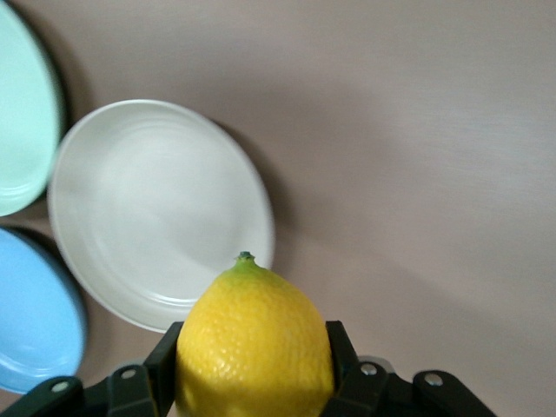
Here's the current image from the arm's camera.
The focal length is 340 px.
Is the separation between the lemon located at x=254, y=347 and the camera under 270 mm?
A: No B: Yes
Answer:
B: Yes
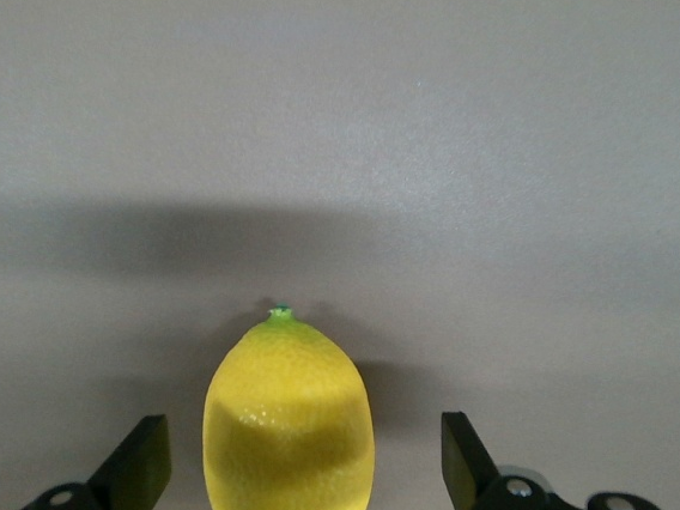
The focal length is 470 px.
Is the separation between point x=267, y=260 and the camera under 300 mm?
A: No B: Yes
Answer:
B: Yes
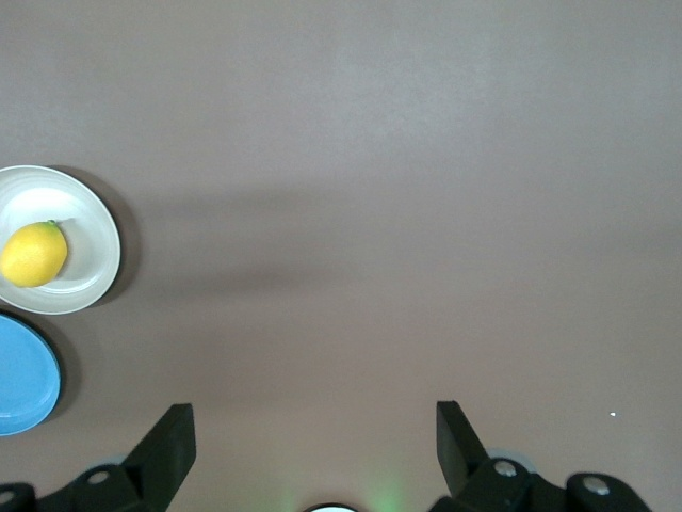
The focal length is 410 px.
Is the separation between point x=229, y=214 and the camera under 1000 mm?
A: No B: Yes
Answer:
B: Yes
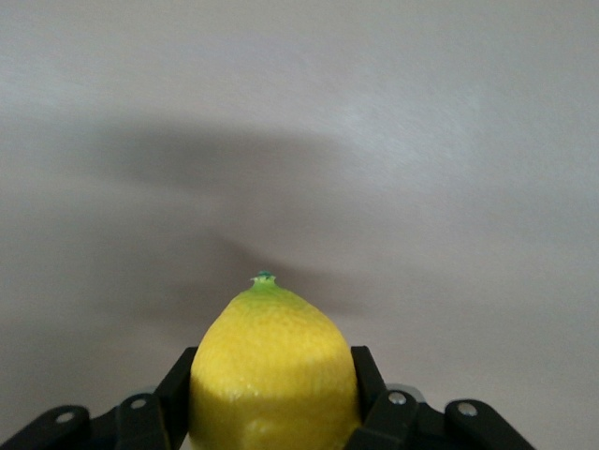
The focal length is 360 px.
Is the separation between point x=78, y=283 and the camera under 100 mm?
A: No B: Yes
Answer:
A: No
